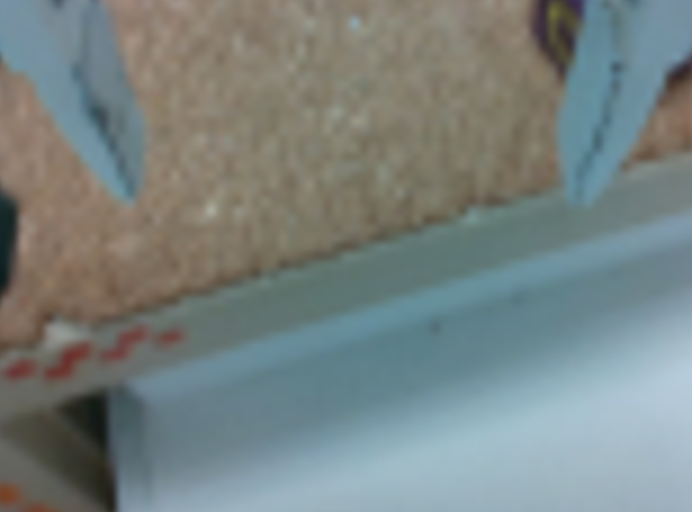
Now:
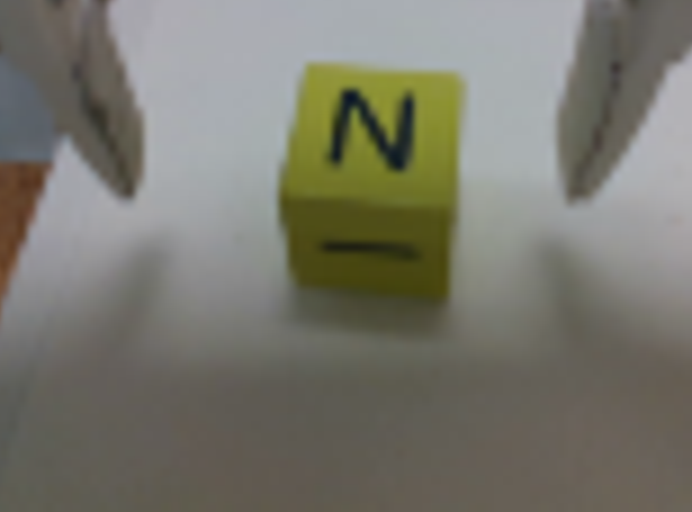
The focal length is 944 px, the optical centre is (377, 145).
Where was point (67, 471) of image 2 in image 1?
out of view
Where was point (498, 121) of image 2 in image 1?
out of view
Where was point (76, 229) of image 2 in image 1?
out of view
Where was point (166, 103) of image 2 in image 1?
out of view
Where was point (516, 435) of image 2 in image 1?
out of view
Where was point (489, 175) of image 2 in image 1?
out of view
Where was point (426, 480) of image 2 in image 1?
out of view
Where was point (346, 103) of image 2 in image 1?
out of view
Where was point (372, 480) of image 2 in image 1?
out of view
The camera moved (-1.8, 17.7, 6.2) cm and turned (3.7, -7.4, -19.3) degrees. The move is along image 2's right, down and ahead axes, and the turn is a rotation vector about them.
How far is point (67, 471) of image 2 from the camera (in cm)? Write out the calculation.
In image 1: out of view, so can't triangulate
Depth by eye ≈ 18.1 cm
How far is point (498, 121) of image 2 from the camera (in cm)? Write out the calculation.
In image 1: out of view, so can't triangulate
Depth by eye ≈ 23.2 cm
